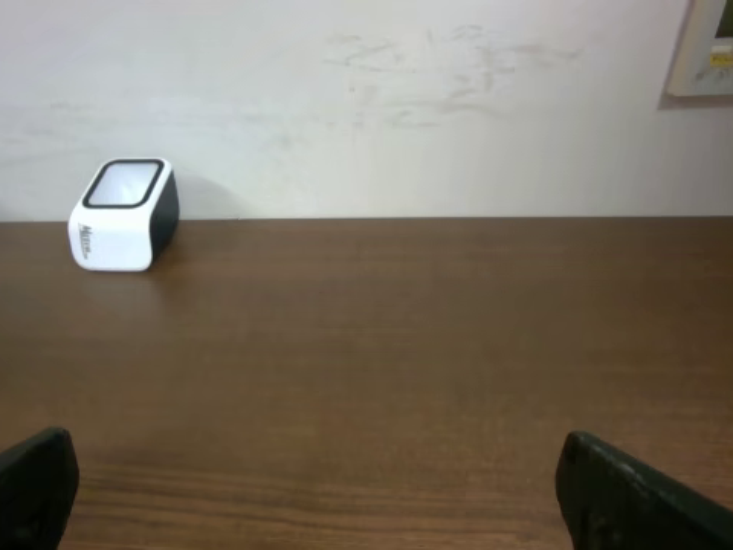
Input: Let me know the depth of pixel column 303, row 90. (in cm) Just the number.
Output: 56.6
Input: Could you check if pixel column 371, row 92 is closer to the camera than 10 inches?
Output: No
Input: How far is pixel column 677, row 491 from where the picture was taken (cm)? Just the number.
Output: 7.4
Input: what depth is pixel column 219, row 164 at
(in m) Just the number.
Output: 0.604
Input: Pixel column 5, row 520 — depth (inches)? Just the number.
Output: 2.7
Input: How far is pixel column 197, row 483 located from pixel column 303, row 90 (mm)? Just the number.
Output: 438
